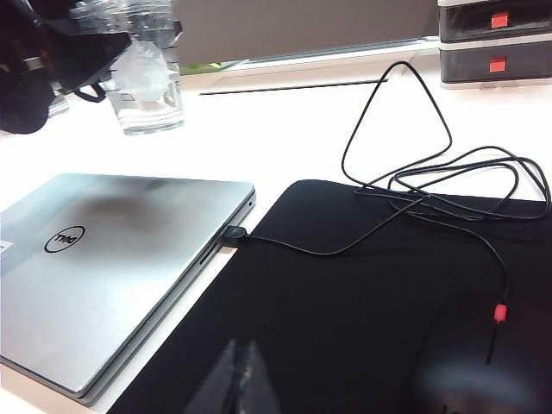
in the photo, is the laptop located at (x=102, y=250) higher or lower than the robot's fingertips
The laptop located at (x=102, y=250) is higher in the photo.
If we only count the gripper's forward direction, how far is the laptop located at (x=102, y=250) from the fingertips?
Approx. 22 cm.
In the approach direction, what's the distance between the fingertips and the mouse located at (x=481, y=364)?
5 cm forward.
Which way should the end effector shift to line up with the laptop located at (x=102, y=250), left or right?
Pretty sure it's left.
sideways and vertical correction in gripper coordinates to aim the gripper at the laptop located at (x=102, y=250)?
It's 16 cm left and 14 cm down.
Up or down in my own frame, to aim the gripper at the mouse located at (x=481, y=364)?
It's down in the gripper's frame.
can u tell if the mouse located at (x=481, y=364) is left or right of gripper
Hmm, right.
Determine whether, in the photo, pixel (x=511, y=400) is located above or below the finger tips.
Pixel (x=511, y=400) appears below the finger tips in the photo.
